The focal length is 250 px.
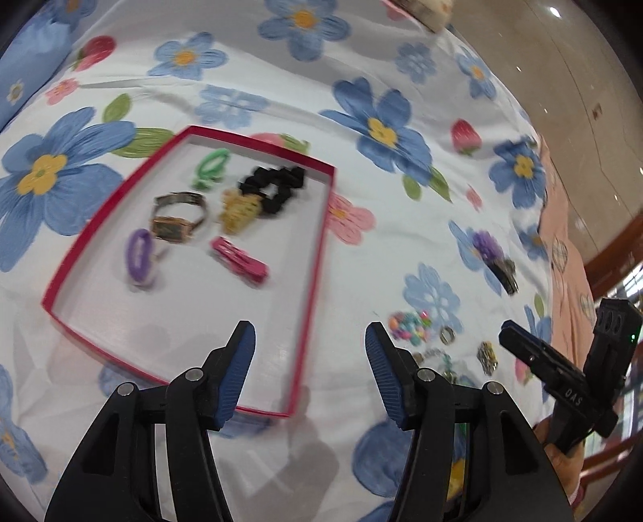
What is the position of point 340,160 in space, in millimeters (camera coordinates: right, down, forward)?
(46, -159, 354)

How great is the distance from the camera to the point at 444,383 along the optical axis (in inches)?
2.67

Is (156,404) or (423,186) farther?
(423,186)

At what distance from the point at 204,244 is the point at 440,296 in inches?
11.33

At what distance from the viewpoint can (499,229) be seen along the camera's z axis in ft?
1.821

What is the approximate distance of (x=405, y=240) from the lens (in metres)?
0.318

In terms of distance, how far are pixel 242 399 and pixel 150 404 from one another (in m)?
0.108

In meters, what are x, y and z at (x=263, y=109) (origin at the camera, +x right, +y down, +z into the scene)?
(-0.075, -0.248, 0.338)

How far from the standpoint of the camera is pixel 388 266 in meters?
0.282

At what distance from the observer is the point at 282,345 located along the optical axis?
189 mm

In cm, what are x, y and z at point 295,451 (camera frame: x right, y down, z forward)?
(-1.0, 12.6, 13.2)

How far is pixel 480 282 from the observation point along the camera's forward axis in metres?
0.346

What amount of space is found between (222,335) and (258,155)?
0.769 feet

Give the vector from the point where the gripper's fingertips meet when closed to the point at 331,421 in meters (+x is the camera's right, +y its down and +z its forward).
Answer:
(0.016, 0.081, 0.027)

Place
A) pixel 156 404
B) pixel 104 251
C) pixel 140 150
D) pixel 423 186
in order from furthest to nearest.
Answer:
pixel 423 186 → pixel 140 150 → pixel 104 251 → pixel 156 404

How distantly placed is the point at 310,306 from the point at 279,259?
6.1cm

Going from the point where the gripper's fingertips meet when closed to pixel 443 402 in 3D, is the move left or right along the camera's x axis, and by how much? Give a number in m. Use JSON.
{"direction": "right", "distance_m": 0.041}

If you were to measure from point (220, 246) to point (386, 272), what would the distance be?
0.181m

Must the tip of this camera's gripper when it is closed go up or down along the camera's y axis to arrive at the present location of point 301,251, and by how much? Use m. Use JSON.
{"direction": "up", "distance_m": 0.048}

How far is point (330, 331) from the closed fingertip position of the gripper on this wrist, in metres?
0.084

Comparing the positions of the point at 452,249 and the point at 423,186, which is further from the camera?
the point at 423,186

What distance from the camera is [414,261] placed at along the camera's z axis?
1.003 ft

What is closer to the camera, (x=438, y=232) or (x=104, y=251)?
(x=104, y=251)

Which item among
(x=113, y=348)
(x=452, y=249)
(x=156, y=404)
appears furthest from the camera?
(x=452, y=249)

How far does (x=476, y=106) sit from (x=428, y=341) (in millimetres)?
645

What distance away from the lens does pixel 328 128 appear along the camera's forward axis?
1.233ft

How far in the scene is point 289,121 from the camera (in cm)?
35.5
